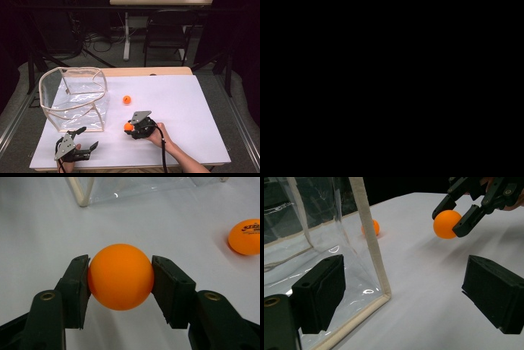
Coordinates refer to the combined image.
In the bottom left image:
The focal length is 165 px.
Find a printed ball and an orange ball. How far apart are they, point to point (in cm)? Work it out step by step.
Printed ball: pixel (249, 237), depth ≈ 16.9 cm
Orange ball: pixel (121, 276), depth ≈ 7.4 cm
Gap across the image ≈ 14.5 cm
Depth gap = 16.9 − 7.4 = 9.5 cm
Straight-line distance = √(gap across the image² + depth gap²) = √(14.5² + 9.5²) = 17.3 cm
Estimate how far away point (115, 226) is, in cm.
19.3
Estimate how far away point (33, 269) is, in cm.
15.6
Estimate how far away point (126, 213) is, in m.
0.204
